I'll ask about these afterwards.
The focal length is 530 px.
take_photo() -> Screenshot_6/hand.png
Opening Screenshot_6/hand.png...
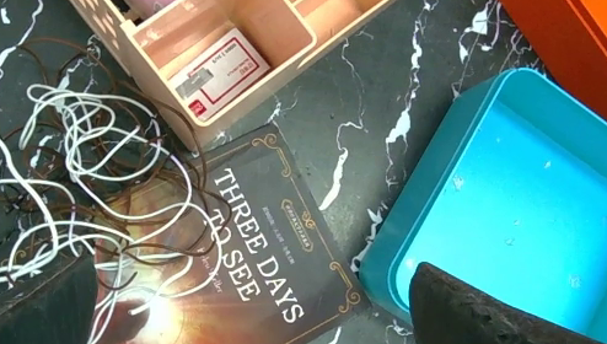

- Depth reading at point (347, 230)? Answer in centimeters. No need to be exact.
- 38 centimetres
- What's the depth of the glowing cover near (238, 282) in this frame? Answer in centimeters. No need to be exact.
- 35 centimetres
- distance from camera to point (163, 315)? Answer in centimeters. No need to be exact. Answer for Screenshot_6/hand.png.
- 33 centimetres
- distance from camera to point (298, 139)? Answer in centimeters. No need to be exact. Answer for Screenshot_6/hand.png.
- 38 centimetres
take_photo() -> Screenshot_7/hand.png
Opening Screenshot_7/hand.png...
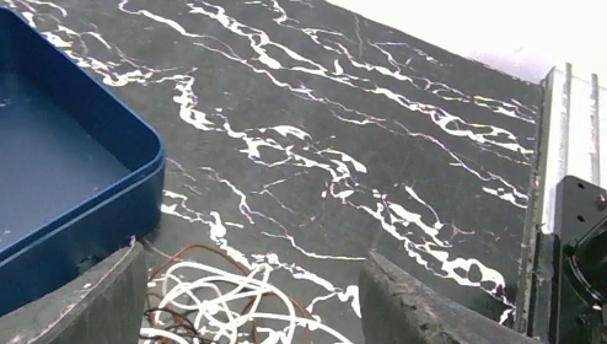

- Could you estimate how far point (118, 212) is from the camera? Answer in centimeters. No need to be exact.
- 28 centimetres
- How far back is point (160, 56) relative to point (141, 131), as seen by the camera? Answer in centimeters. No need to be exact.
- 14 centimetres
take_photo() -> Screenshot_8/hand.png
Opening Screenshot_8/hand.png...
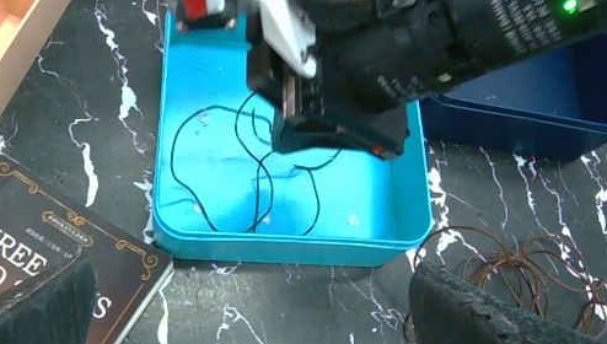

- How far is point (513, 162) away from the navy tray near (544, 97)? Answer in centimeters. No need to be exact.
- 8 centimetres
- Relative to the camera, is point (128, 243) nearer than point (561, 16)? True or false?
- False
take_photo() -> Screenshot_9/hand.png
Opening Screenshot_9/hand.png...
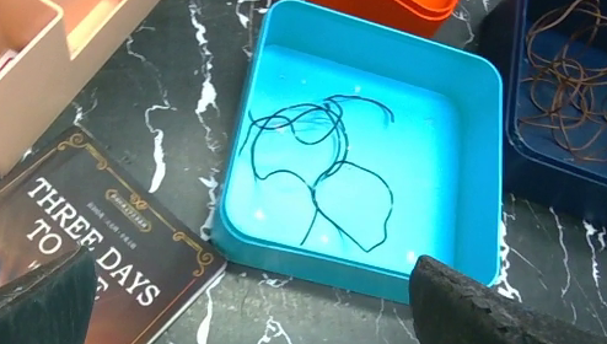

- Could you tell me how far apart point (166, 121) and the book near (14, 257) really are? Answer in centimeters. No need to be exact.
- 14 centimetres
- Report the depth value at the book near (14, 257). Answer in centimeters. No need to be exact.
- 31 centimetres
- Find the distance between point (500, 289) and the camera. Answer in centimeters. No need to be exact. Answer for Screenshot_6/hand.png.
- 41 centimetres
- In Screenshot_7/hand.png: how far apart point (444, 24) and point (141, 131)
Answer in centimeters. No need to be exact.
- 41 centimetres
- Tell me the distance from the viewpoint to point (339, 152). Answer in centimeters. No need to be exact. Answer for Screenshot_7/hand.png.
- 42 centimetres
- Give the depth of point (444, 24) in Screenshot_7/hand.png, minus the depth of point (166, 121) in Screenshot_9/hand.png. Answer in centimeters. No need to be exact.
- 22 centimetres
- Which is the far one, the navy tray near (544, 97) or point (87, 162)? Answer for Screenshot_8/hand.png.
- The navy tray near (544, 97)
